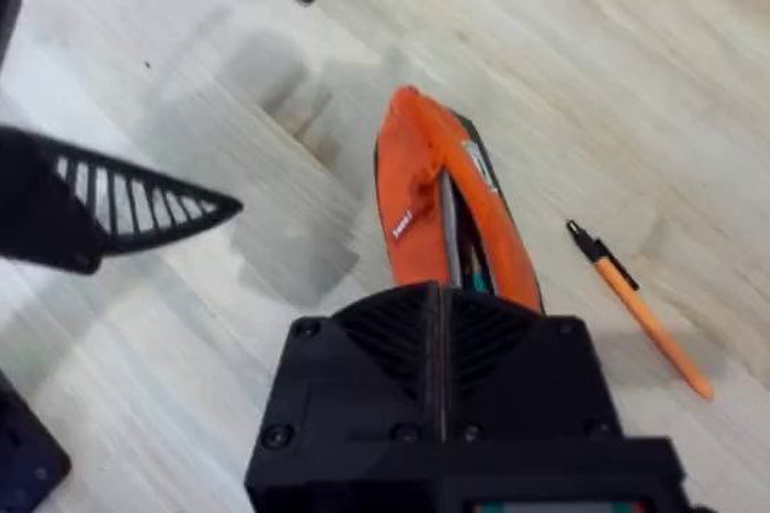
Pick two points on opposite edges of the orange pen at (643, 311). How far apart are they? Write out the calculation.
True span ≈ 14.6 cm
Opposite edges: (572, 220), (710, 397)
Span in pixels = √((710 − 572)² + (397 − 220)²) = 224 px
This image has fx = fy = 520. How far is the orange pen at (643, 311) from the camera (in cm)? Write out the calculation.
Depth = focal length × true span ÷ span in pixels = 520 × 14.6 ÷ 224 = 33.9 cm
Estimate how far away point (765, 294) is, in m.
0.350
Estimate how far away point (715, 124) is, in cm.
37.1
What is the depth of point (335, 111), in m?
0.405
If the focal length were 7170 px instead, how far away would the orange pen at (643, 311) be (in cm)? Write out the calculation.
Depth = focal length × true span ÷ span in pixels = 7170 × 14.6 ÷ 224 = 467.3 cm
